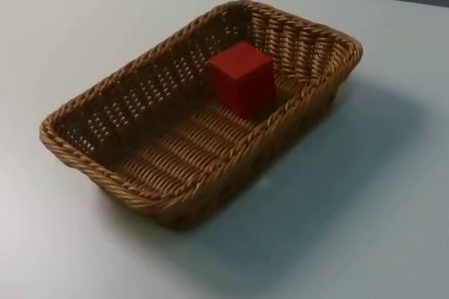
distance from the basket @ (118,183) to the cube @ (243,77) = 0.185 metres
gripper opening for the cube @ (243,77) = 0.073 metres
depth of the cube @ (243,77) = 0.586 metres
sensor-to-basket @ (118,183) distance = 0.487 metres
